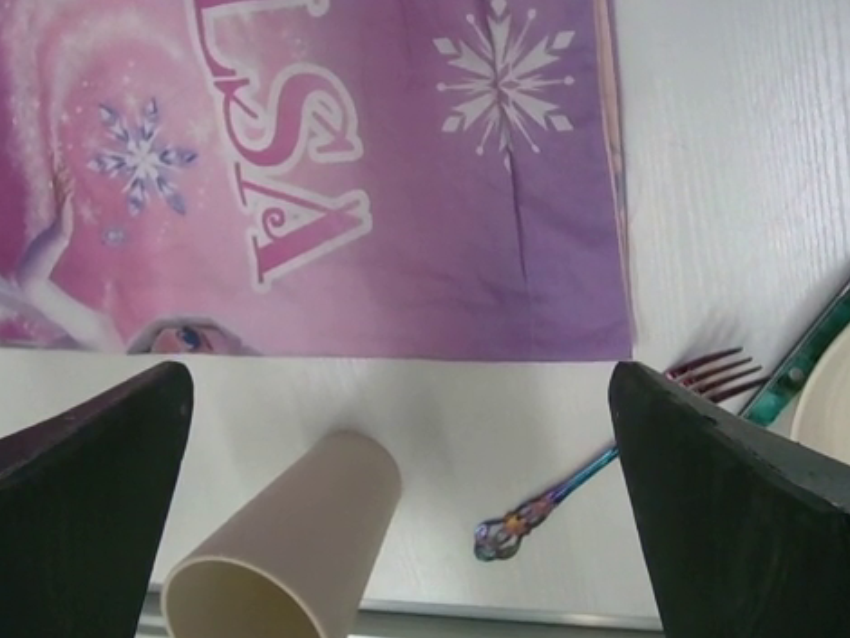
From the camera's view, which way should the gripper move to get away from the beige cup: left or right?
right
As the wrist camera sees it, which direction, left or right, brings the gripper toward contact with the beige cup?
left
